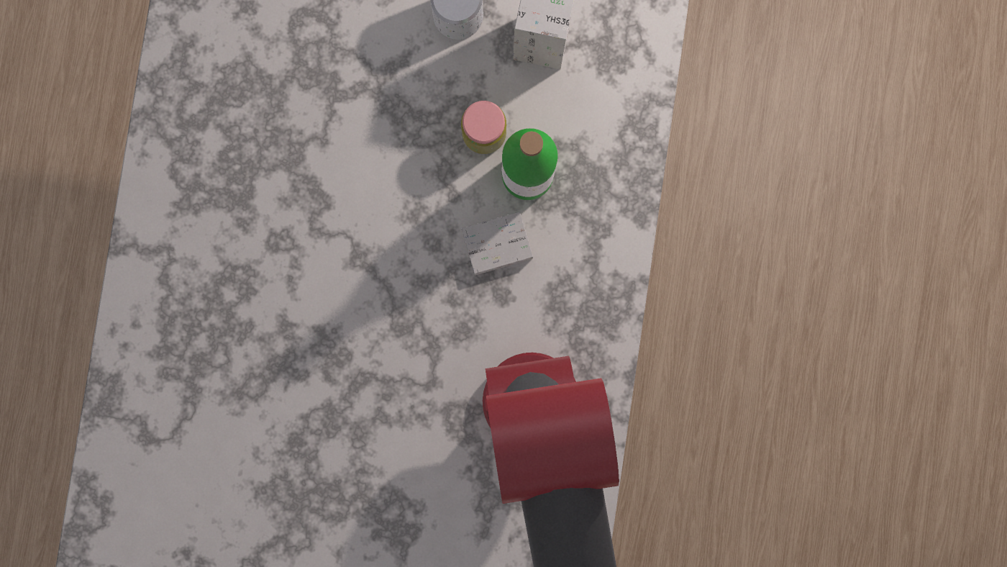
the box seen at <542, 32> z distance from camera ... 2.3 m
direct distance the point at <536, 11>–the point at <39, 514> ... 1.6 m
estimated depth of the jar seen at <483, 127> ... 2.4 m
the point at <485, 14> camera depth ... 2.5 m
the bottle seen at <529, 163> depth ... 2.3 m
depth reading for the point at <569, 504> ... 1.7 m
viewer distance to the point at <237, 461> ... 2.5 m
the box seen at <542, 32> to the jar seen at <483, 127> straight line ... 0.2 m
